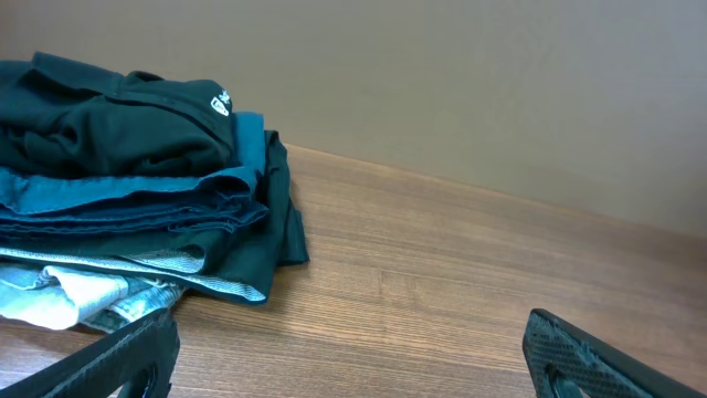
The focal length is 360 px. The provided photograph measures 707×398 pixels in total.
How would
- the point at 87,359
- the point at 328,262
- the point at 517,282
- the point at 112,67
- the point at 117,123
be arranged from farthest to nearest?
1. the point at 112,67
2. the point at 517,282
3. the point at 328,262
4. the point at 117,123
5. the point at 87,359

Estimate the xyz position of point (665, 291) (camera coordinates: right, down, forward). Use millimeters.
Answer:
(441, 129, 502)

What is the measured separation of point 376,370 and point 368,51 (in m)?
0.43

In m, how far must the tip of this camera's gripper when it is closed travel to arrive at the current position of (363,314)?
0.24

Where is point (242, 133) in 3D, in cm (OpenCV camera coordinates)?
(-13.0, -7.7, 41.6)

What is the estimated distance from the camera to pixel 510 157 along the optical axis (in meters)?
0.62

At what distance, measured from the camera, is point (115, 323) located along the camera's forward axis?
248 mm

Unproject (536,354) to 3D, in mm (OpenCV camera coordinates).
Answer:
(46, 39, 90)

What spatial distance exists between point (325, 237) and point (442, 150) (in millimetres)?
302

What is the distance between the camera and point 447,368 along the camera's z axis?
0.30 meters

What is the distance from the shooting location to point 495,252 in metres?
0.48

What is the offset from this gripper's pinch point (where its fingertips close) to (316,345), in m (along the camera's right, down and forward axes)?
(-0.029, 0.083, 0.192)

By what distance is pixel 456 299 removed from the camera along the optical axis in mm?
379

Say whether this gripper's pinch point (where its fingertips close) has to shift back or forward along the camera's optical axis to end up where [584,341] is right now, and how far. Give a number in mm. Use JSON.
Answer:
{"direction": "back", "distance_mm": 22}

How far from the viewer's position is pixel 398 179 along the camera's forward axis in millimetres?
595

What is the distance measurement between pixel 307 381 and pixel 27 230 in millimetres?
215

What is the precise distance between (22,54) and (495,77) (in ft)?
2.34

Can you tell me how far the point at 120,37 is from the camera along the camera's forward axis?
51.7 cm

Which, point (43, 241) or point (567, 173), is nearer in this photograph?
point (43, 241)

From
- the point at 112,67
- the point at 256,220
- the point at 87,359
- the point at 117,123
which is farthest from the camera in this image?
the point at 112,67

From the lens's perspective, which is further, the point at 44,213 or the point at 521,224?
the point at 521,224

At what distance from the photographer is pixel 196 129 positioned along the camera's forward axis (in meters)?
0.30

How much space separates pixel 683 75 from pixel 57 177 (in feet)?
2.63

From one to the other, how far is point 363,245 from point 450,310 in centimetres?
11.8

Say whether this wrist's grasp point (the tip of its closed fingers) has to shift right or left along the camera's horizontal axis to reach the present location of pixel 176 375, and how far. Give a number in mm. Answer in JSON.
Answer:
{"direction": "left", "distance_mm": 119}

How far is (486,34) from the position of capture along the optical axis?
51.6 cm

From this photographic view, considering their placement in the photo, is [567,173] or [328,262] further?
[567,173]
